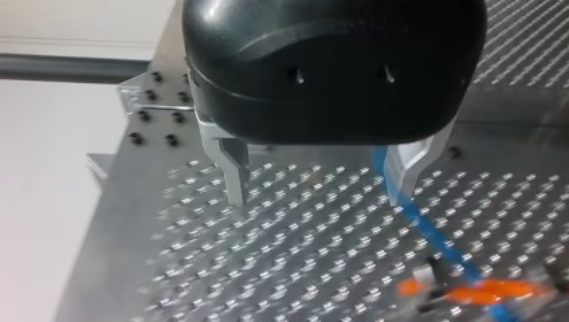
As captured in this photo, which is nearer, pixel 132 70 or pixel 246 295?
pixel 246 295

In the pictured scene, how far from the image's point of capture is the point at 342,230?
29.6 centimetres

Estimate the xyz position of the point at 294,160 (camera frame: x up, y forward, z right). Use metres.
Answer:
(0.011, 0.340, 0.005)

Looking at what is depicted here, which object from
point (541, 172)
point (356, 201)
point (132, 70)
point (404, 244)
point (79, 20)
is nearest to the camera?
point (404, 244)

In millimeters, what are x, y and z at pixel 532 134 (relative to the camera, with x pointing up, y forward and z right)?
(36, 379, 225)

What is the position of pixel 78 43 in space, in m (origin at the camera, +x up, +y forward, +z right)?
(0.523, 1.644, -0.846)

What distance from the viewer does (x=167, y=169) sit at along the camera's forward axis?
0.324 metres

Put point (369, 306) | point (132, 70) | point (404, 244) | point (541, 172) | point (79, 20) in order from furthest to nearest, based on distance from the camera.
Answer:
point (79, 20), point (132, 70), point (541, 172), point (404, 244), point (369, 306)

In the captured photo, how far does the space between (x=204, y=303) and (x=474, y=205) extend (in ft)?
0.698

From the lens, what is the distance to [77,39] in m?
1.645

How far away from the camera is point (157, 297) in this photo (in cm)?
25.2

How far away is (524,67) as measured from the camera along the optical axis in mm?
458

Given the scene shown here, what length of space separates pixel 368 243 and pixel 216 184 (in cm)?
12.4

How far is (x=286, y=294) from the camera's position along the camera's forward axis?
0.257 meters

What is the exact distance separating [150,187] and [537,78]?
415mm

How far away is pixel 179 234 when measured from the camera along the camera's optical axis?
0.932 feet

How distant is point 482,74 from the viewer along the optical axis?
445 millimetres

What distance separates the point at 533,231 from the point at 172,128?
0.984 feet

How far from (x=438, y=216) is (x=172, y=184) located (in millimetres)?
203

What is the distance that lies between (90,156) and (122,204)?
0.082 meters

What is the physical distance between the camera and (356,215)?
0.304m

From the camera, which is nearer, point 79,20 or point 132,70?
point 132,70
